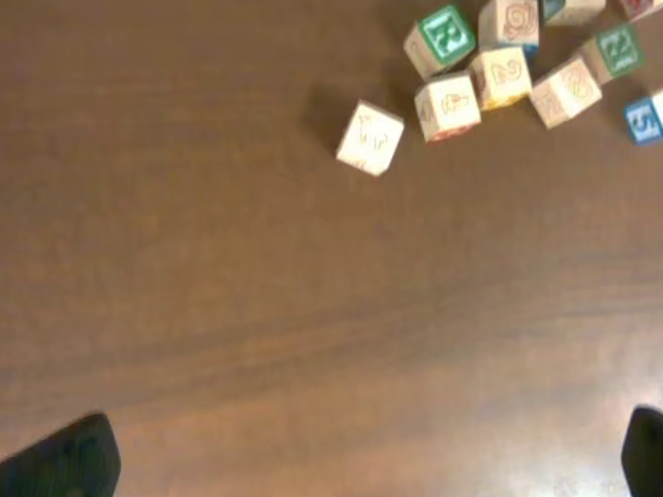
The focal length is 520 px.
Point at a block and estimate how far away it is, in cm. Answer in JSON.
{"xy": [662, 113], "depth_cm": 35.4}
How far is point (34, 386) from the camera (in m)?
0.298
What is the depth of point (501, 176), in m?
0.362
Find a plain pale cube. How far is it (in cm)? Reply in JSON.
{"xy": [509, 16], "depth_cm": 33.2}
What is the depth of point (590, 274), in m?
0.373
